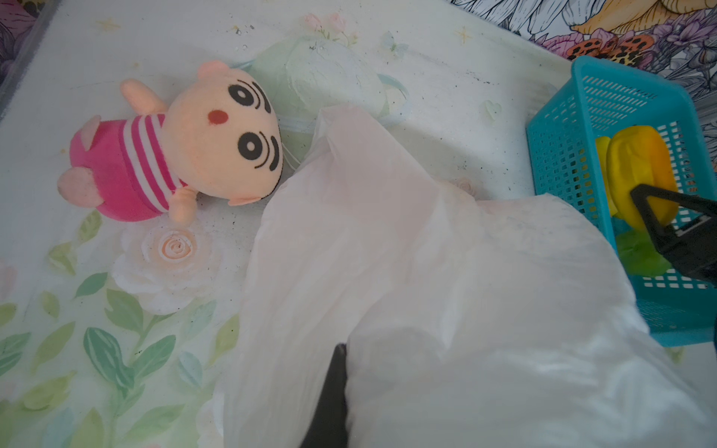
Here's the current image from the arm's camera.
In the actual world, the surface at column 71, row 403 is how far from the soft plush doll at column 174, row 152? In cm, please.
23.4 centimeters

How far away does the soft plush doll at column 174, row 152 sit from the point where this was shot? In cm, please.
21.0 centimeters

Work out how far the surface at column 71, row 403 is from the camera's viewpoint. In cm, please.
22.6 centimeters

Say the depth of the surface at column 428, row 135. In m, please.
0.384 meters

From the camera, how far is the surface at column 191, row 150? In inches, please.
8.2 inches

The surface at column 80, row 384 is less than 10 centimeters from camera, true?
No

